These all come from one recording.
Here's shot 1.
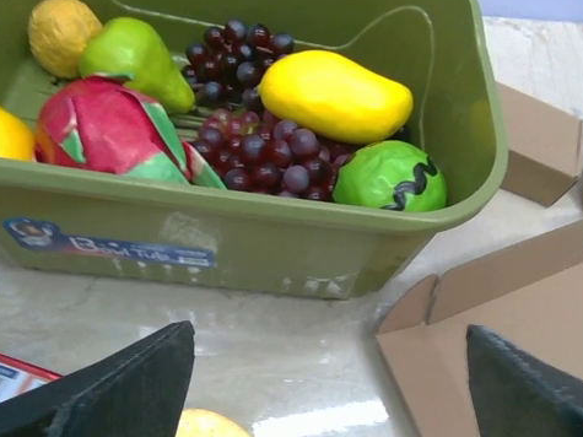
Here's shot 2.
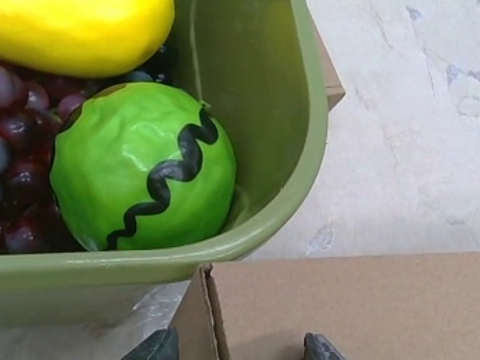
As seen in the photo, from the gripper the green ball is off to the left.
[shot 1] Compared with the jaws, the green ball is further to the right in the image.
